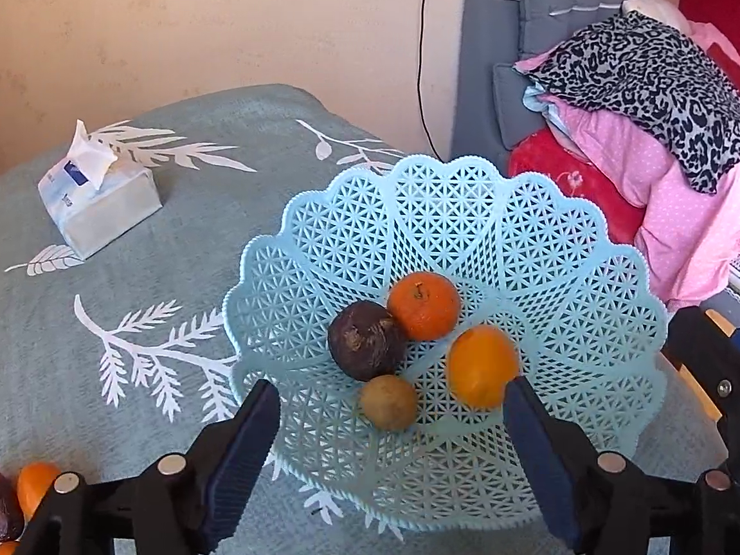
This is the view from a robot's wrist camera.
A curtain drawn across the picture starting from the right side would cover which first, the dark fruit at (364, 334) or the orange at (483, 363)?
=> The orange
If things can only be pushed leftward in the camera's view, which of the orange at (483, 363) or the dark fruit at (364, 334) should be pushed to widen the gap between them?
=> The dark fruit
